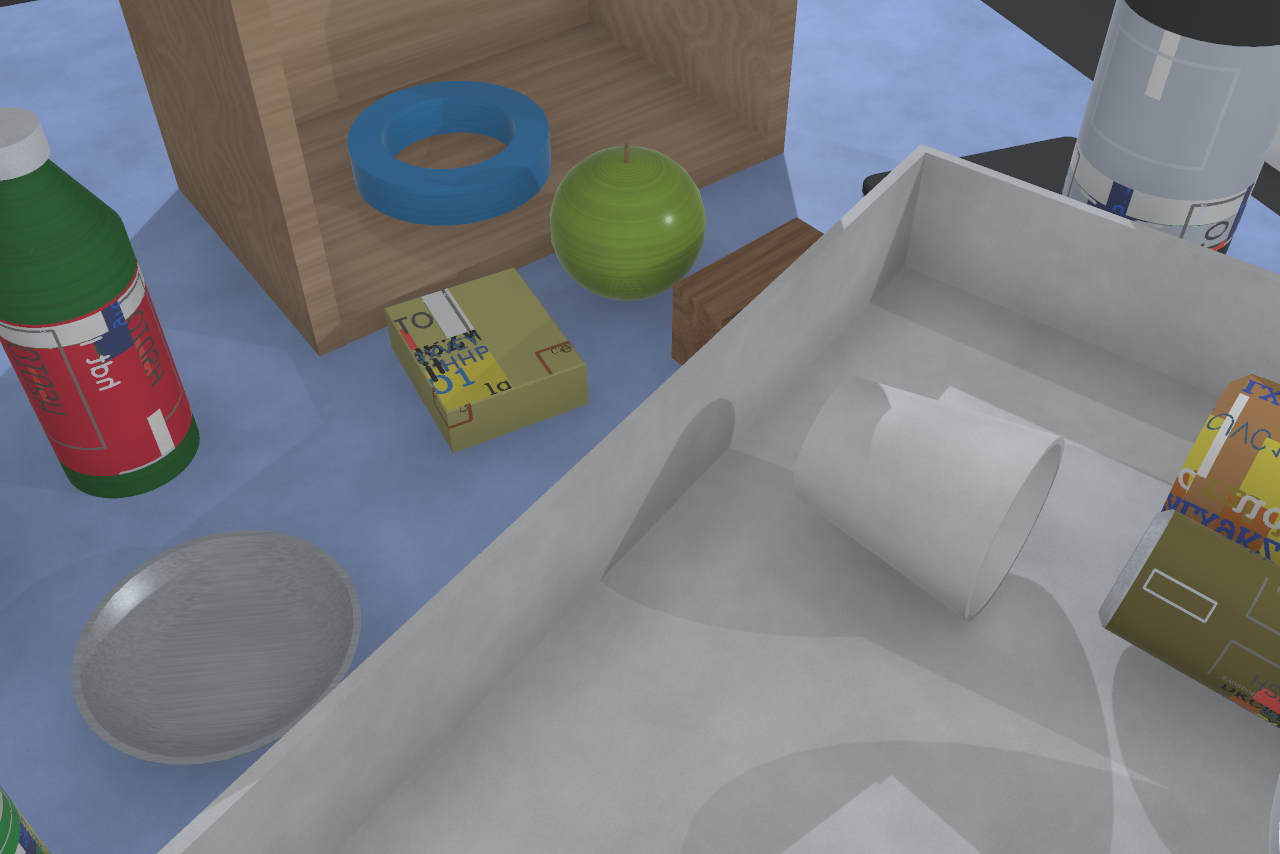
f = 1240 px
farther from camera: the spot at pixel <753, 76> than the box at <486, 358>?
Yes.

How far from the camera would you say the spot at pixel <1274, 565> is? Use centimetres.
46 centimetres.

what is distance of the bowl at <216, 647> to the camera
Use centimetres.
50 centimetres.

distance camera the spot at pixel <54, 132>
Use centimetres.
78 centimetres.

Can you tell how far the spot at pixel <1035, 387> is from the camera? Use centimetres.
61 centimetres.

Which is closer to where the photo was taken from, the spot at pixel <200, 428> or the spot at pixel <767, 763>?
The spot at pixel <767, 763>.

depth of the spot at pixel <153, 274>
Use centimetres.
68 centimetres.

